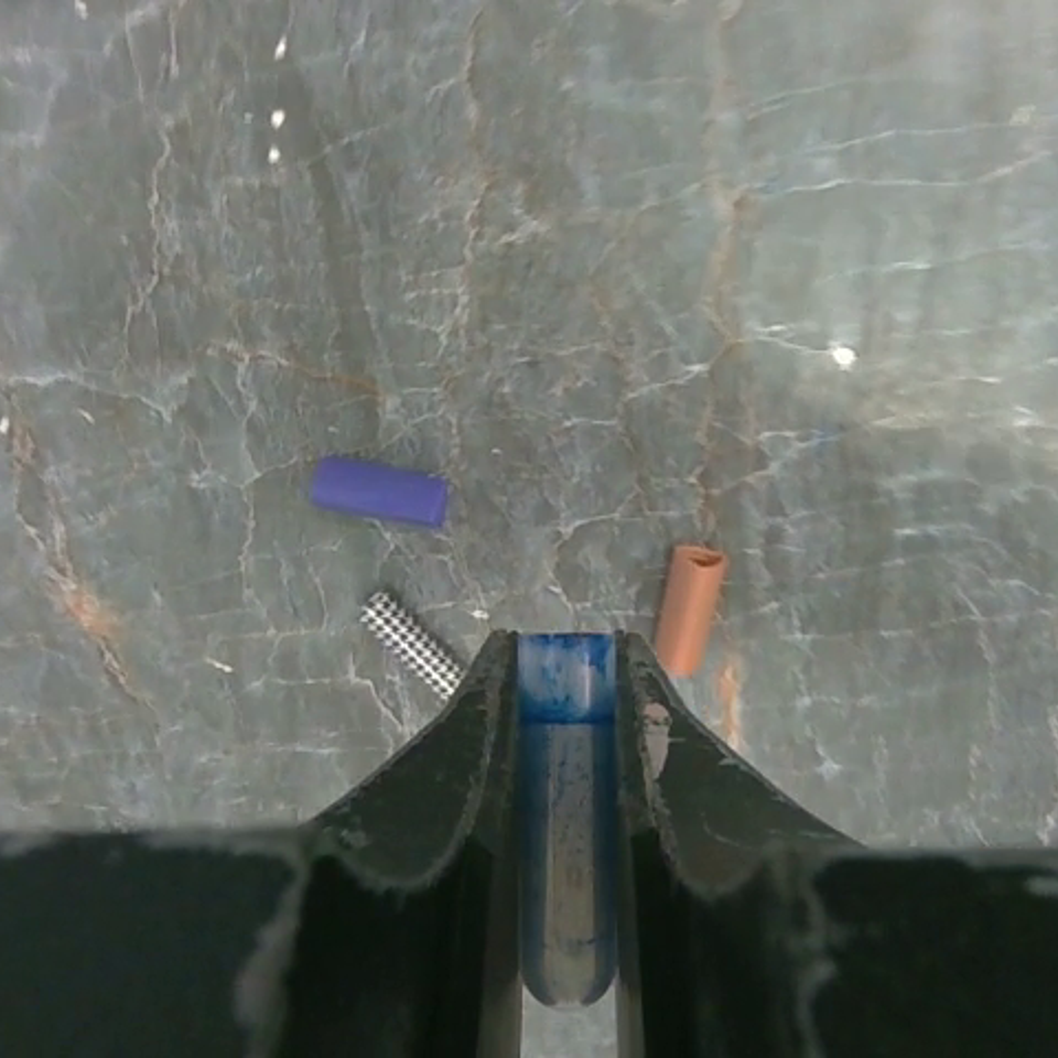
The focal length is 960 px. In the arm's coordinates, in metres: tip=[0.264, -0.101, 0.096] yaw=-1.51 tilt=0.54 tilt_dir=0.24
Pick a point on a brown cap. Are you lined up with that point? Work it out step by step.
Brown cap: pixel (695, 578)
Going straight down, the gripper lands at: (611, 492)
Error right in the image ~ 0.020 m
Error up in the image ~ -0.018 m
Image right, in the arm's axes = (cos(yaw), sin(yaw)) = (cos(-1.51), sin(-1.51)) = (0.061, -0.998)
Image up, in the arm's axes = (-sin(yaw), cos(yaw)) = (0.998, 0.061)
Move = error right * image right + error up * image up = 0.020 * (0.061, -0.998) + (-0.018) * (0.998, 0.061) = (-0.017, -0.021) m
New position = tip + move = (0.264, -0.101) + (-0.017, -0.021) = (0.247, -0.122) m
Length of the move = sqrt((-0.017)**2 + (-0.021)**2) = 0.027 m
Lined up (within 0.02 m)? 0.027 >= 0.02, so no
